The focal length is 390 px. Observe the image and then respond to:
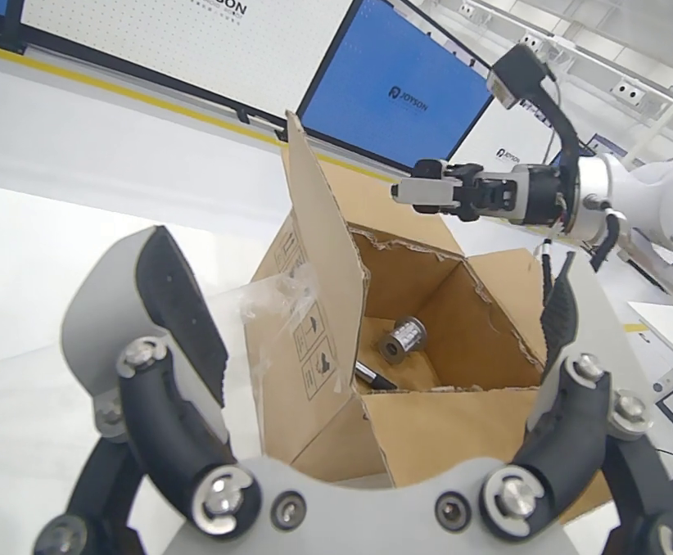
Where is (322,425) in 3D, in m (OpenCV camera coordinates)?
(-0.010, 0.117, 0.325)

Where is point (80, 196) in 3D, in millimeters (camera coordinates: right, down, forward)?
(-889, -282, 1380)

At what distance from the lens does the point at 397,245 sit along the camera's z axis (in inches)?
20.89

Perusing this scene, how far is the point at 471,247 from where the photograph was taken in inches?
113.85

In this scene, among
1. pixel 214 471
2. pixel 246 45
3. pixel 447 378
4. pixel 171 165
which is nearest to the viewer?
pixel 214 471

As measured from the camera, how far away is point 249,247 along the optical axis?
619mm

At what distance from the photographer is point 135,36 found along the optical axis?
74.08 inches

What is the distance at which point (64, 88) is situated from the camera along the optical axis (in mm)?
1746

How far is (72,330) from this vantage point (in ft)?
0.28

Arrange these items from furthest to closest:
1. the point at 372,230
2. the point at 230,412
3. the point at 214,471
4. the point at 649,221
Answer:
1. the point at 372,230
2. the point at 230,412
3. the point at 649,221
4. the point at 214,471

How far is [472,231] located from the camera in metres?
3.15

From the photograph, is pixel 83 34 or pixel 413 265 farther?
pixel 83 34

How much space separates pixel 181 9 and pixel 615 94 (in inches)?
248.09

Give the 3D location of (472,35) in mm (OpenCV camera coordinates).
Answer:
(2239, -4004, 5901)

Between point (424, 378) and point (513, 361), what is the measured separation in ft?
0.44

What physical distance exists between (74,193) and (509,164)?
3320 millimetres

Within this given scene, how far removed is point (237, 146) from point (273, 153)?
234mm

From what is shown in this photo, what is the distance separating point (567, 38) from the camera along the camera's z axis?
5.66 m

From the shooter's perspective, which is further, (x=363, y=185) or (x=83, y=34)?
(x=83, y=34)

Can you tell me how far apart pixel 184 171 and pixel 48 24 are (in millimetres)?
966

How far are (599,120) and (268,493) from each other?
23.525 feet

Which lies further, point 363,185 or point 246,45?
point 246,45

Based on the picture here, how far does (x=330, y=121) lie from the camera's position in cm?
259.5
